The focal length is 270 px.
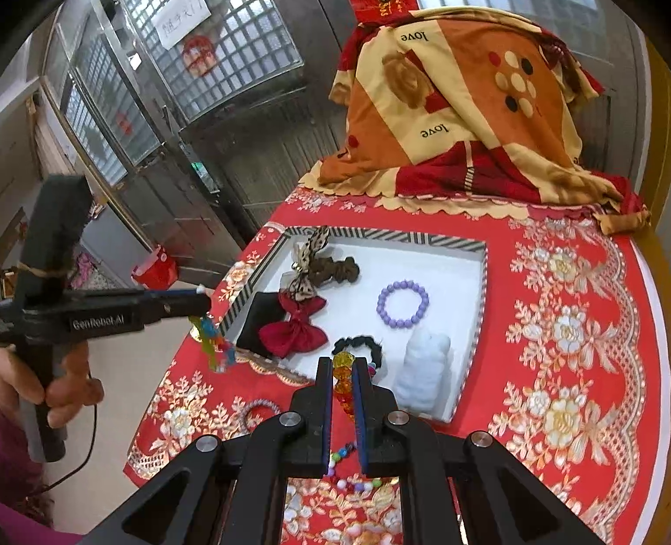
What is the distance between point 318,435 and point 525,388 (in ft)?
0.843

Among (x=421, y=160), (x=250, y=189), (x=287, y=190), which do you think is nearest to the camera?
(x=421, y=160)

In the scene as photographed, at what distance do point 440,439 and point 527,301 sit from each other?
294 mm

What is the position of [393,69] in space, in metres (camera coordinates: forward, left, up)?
(0.430, -0.116, 0.423)

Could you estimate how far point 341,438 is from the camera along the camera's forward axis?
0.796ft

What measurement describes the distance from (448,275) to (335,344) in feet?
0.567

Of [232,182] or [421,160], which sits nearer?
[421,160]

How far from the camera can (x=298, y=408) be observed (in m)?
0.083

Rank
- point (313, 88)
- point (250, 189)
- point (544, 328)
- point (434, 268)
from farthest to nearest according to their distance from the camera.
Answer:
point (250, 189) > point (313, 88) > point (434, 268) > point (544, 328)

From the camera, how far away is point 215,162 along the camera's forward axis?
3.540 feet

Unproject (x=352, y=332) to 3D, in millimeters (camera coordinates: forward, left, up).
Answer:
(325, -20, -73)

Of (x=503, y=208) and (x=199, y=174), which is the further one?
(x=199, y=174)

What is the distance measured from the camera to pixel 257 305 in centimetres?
35.3

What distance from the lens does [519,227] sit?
350 millimetres

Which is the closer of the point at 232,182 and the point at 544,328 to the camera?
the point at 544,328

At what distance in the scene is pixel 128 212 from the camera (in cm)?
197.6

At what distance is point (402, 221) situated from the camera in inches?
17.30

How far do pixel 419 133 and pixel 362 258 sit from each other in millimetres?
307

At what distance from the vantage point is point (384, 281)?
1.185 ft

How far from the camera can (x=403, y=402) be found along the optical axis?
0.731 ft

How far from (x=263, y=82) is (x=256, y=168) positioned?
396 millimetres

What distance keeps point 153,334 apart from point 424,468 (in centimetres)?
238.5

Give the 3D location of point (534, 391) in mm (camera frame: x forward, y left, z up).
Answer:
(204, -208, -118)
